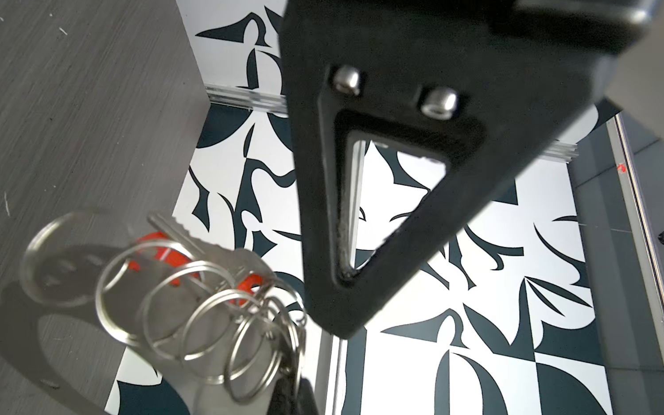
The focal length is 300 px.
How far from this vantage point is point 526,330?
0.665 m

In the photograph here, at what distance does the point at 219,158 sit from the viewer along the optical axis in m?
0.727

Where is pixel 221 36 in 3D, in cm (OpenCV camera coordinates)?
(-25.2, -36.0, 65.9)

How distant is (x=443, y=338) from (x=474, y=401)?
0.375ft

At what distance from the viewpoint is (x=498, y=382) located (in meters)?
0.616

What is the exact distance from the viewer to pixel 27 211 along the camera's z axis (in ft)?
0.923

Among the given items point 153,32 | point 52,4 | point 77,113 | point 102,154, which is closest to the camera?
point 52,4

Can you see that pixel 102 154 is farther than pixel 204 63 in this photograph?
No

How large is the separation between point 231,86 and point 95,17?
438 millimetres

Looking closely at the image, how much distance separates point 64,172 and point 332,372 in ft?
1.697

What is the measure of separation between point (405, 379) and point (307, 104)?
2.094 feet

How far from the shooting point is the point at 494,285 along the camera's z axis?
696 millimetres

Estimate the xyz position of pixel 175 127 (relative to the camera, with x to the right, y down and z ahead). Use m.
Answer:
(-0.322, -0.153, 0.576)

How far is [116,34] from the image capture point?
38.5cm

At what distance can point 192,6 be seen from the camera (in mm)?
605

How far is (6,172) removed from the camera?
25.5cm

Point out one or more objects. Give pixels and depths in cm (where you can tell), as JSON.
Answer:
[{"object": "keys", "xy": [209, 249], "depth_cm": 9.6}, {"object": "red tag", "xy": [158, 253]}]

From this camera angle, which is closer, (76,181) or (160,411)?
(76,181)
